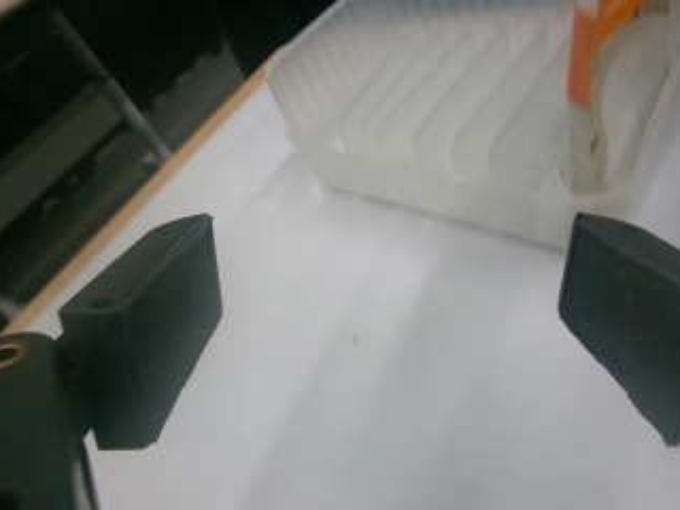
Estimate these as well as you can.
Input: Estimate the distance from the camera to point (156, 449).
Output: ~0.260 metres
Input: Estimate the distance from the camera to point (406, 52).
Output: ~0.367 metres
Input: Estimate the distance from the camera to point (107, 392).
Output: ~0.074 metres
Input: Estimate the distance from the camera to point (198, 377).
Output: ~0.281 metres
Input: Estimate the distance from the camera to point (224, 183).
Output: ~0.416 metres
Input: Estimate the distance from the camera to point (309, 188).
Output: ~0.367 metres
Input: Work out how far point (273, 447) is from the camera's viewpoint.
Output: ~0.236 metres
Input: how far apart point (107, 392) and point (273, 447)
Output: ~0.179 metres
